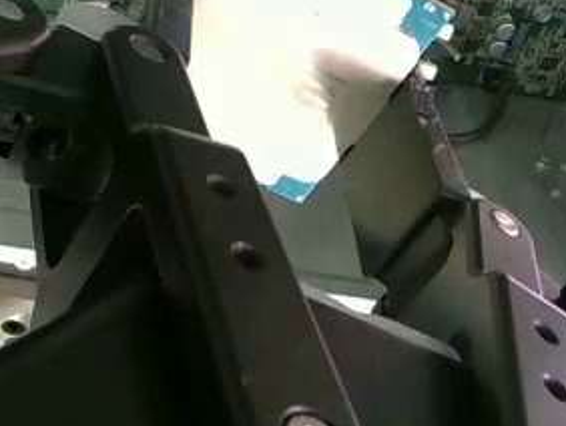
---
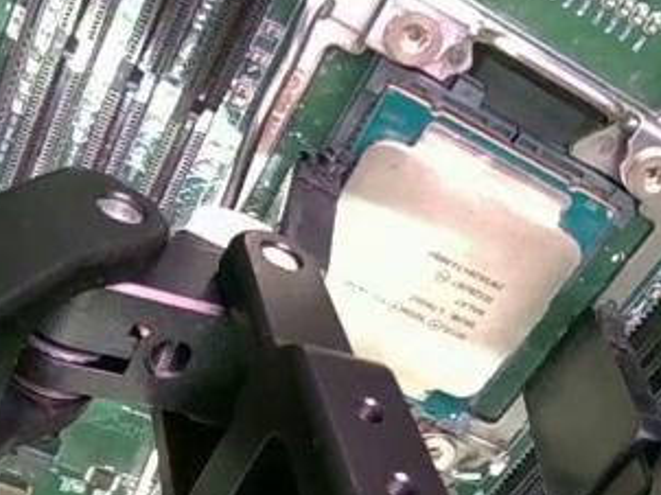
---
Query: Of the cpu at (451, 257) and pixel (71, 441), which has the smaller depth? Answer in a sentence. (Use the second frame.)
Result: Out of the cpu at (451, 257) and pixel (71, 441), closest to the camera is the cpu at (451, 257).
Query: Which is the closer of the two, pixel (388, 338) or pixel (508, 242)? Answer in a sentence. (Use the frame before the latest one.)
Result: In the comparison between pixel (388, 338) and pixel (508, 242), the closer to the camera is pixel (388, 338).
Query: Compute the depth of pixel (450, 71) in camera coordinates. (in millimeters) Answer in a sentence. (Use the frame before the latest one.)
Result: Pixel (450, 71) appears at a camera distance of 362 mm.
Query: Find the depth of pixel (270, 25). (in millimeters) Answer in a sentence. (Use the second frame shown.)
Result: Relative to the camera, pixel (270, 25) sits at a depth of 137 mm.
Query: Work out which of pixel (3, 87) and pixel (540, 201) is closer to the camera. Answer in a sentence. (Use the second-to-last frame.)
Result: In the depth comparison of pixel (3, 87) and pixel (540, 201), the closer one is pixel (3, 87).
